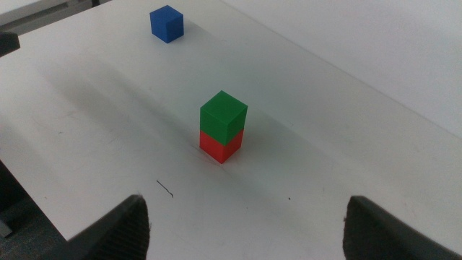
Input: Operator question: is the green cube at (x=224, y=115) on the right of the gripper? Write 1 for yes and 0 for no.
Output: 0
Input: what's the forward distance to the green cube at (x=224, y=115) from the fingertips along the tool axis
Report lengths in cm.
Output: Roughly 34.0 cm.
